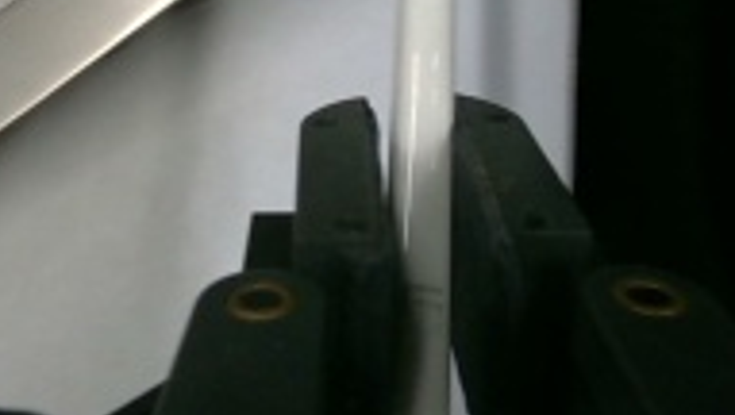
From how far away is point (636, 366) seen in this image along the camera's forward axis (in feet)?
0.21

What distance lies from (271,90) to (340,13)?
23 millimetres

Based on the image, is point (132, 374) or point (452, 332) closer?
point (452, 332)

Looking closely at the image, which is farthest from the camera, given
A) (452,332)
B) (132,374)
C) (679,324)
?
(132,374)

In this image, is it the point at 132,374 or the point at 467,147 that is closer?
the point at 467,147

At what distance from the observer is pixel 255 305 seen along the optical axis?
0.07 m

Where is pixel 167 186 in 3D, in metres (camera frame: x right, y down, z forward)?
(-0.041, -0.005, 0.172)

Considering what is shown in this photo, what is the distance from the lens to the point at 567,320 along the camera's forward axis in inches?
3.01

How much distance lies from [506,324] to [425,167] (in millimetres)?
26

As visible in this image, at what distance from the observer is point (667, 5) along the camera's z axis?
0.22m

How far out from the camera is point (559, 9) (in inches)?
7.11

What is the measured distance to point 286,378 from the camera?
6.4 centimetres

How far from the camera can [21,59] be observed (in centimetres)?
15.5

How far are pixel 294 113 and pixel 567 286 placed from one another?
0.11m

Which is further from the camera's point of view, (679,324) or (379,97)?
(379,97)

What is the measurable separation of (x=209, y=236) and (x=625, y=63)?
0.378ft

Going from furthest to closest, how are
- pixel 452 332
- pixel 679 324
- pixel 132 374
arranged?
1. pixel 132 374
2. pixel 452 332
3. pixel 679 324

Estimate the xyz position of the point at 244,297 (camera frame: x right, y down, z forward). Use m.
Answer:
(-0.011, 0.008, 0.074)

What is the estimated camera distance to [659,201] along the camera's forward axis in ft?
0.67

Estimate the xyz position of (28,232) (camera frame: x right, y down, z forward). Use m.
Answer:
(-0.069, 0.005, 0.169)

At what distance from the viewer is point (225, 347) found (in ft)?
0.22

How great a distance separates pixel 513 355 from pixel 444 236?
0.067ft

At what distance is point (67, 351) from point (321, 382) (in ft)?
0.39
